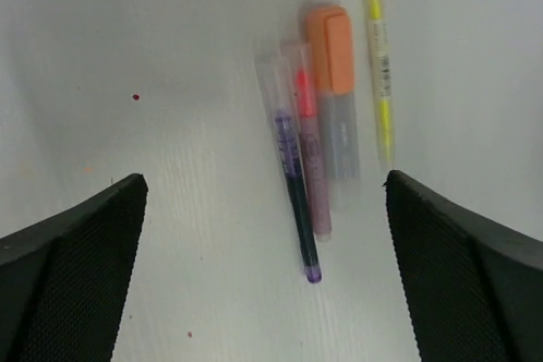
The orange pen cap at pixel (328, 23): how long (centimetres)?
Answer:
I'd put the orange pen cap at pixel (328, 23) at 4.6 centimetres.
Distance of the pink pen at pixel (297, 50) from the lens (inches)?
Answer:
About 9.0 inches.
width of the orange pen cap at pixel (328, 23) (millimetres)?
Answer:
About 22 millimetres across.
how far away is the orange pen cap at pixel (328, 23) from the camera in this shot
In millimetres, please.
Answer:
Roughly 218 millimetres from the viewpoint.
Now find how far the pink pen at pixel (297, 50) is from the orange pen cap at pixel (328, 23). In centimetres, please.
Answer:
Straight line: 2.2 centimetres.
